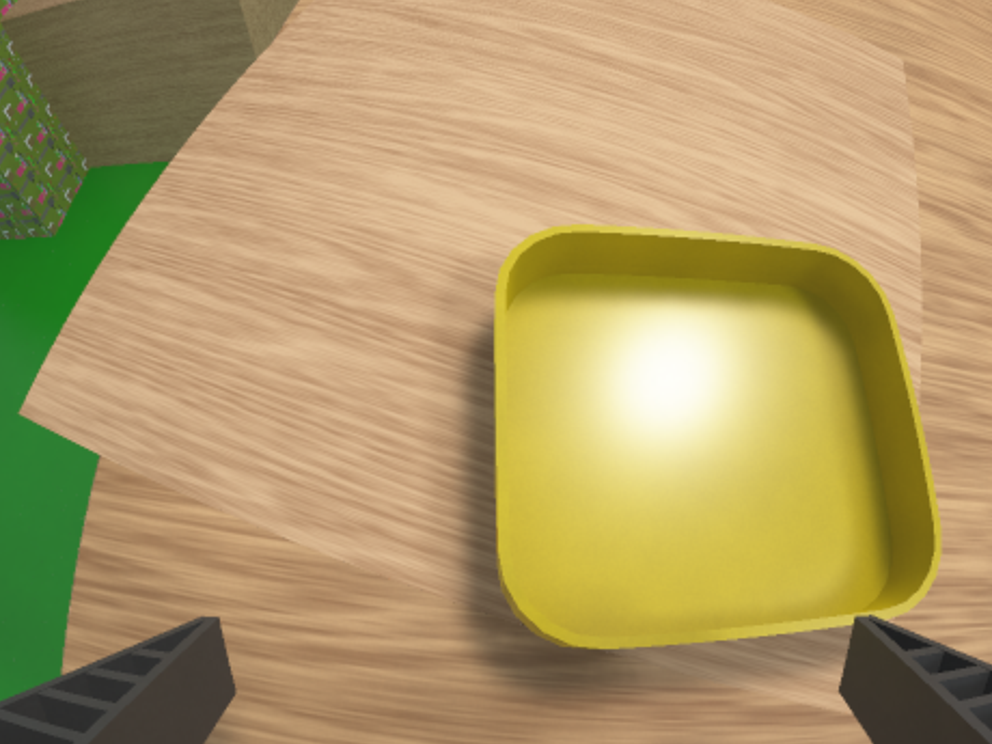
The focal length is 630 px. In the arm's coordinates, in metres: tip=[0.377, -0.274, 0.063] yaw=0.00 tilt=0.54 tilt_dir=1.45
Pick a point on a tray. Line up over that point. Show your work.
Tray: at (701, 441)
Where the gripper would land: (522, 665)
Gap right in the picture ≈ 0.044 m
Gap up in the picture ≈ 0.053 m
Picture right, in the arm's axes = (cos(yaw), sin(yaw)) = (cos(0.00), sin(0.00)) = (1.000, 0.000)
Picture up, in the arm's axes = (-sin(yaw), cos(yaw)) = (0.000, 1.000)
Move = gap right × picture right + gap up × picture up = 0.044 × (1.000, 0.000) + 0.053 × (0.000, 1.000) = (0.044, 0.053) m
New position = tip + move = (0.377, -0.274) + (0.044, 0.053) = (0.421, -0.221) m
Distance to move = √(0.044² + 0.053²) = 0.069 m
Lined up already (within 0.02 m)? 0.069 ≥ 0.02, so no
